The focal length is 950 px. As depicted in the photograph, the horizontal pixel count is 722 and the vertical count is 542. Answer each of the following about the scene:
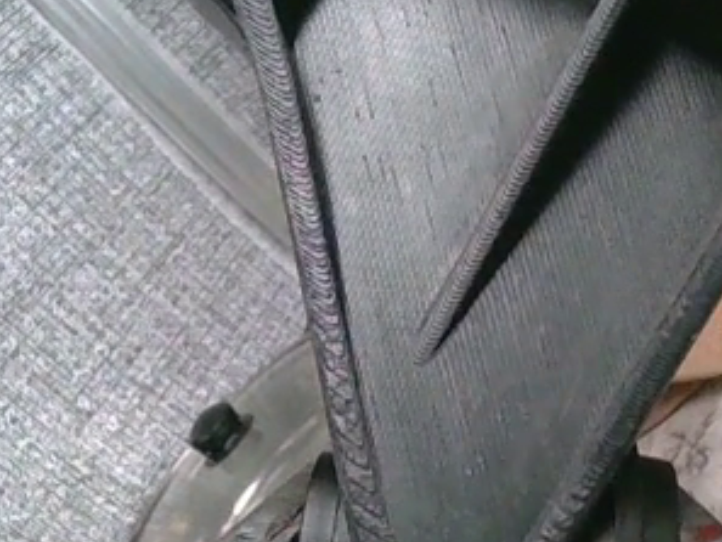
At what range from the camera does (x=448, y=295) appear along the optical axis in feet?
0.354

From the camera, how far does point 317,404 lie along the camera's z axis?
740mm

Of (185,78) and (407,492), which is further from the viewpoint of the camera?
(185,78)

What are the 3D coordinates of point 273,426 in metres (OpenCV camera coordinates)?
(-0.065, 0.118, 0.728)

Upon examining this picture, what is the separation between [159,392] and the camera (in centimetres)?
80.6

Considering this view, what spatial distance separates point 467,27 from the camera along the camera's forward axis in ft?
0.386

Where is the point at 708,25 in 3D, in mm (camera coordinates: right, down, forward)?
(41, -29, 111)

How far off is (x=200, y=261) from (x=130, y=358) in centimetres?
11.8

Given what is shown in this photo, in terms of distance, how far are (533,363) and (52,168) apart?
0.758 m

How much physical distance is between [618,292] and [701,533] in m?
0.029

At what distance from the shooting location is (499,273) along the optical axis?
0.358ft

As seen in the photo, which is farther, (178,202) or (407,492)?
(178,202)

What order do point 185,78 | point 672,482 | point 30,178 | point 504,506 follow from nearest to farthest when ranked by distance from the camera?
point 504,506
point 672,482
point 30,178
point 185,78

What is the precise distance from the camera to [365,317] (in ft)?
0.357

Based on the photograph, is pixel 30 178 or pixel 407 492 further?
pixel 30 178

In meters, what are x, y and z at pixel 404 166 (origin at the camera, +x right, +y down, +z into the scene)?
(0.005, -0.012, 0.113)

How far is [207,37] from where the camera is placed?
845mm

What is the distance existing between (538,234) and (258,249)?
0.818m

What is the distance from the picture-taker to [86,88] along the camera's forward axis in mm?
852

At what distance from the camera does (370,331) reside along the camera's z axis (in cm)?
10.8

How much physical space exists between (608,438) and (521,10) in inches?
2.08

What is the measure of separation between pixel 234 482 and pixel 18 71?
0.371 m

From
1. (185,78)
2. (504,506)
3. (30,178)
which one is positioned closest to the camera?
(504,506)
